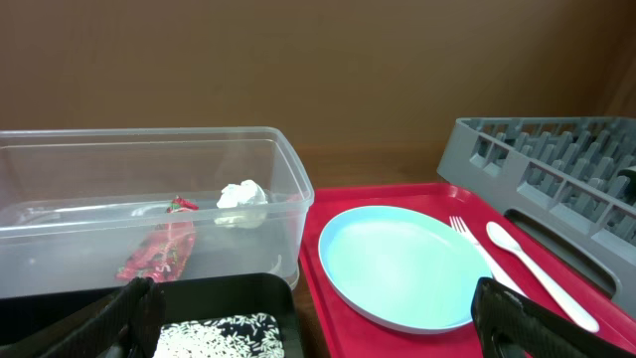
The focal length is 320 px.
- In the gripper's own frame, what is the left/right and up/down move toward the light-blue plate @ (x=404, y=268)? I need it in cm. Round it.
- To center the light-blue plate @ (x=404, y=268) on the tool axis, the gripper moves 10 cm to the right and 17 cm down.
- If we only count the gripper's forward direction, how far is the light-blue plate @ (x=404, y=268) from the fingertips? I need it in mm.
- The light-blue plate @ (x=404, y=268) lies ahead of the gripper tips, along the gripper axis, by 206 mm.
